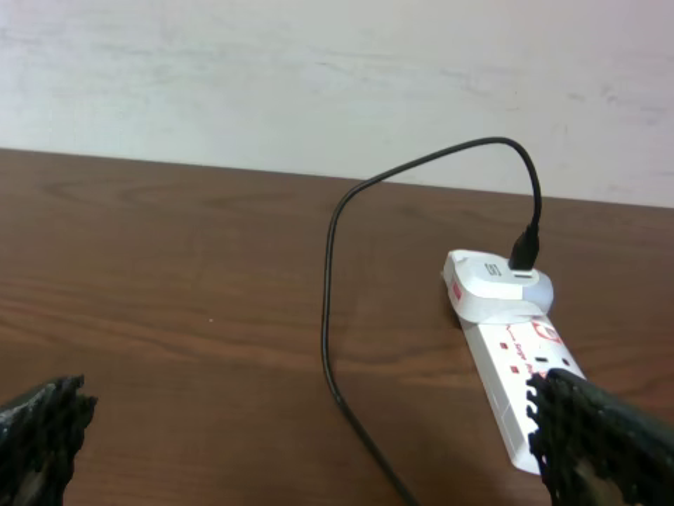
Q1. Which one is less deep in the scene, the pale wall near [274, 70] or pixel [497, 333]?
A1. pixel [497, 333]

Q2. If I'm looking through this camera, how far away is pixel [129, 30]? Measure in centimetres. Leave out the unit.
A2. 51.6

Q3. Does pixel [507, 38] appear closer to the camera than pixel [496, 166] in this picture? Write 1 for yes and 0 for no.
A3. 1

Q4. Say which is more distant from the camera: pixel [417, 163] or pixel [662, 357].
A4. pixel [417, 163]

